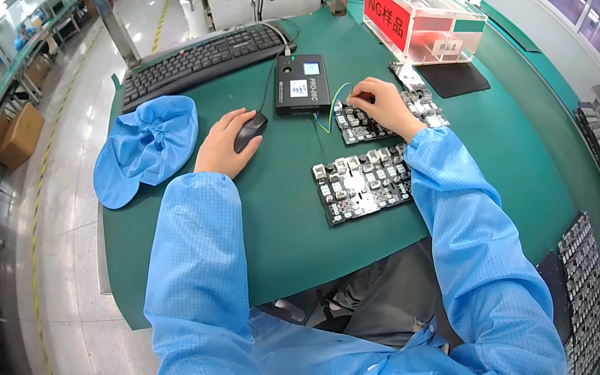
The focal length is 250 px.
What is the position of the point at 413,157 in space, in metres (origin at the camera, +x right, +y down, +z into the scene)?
(0.170, -0.043, 0.348)

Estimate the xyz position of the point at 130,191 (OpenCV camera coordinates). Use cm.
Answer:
(-29.8, 0.9, 37.2)

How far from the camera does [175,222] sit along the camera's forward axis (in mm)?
311

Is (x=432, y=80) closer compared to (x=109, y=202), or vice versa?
(x=109, y=202)

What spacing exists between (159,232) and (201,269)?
0.094 meters

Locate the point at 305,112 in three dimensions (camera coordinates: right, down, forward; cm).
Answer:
(0.9, -13.7, 44.5)

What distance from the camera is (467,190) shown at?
1.014ft

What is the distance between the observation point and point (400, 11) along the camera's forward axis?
1.425ft

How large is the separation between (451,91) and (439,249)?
1.350ft

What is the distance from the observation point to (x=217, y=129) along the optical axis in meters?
0.376

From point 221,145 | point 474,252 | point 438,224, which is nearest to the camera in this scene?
point 474,252

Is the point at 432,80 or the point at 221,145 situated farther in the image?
the point at 432,80

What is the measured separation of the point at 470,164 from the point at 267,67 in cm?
43.6

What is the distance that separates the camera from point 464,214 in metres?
0.303

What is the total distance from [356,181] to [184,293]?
11.69 inches

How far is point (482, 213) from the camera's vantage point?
289 mm

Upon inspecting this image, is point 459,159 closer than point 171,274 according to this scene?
No

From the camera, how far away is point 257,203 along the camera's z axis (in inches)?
15.01

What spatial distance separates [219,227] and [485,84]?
731 millimetres

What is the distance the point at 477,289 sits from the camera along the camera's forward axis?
0.798 feet

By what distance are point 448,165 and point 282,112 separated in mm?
295

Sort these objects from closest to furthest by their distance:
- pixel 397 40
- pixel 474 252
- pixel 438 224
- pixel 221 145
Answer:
1. pixel 474 252
2. pixel 438 224
3. pixel 221 145
4. pixel 397 40

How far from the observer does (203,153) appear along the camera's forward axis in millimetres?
372
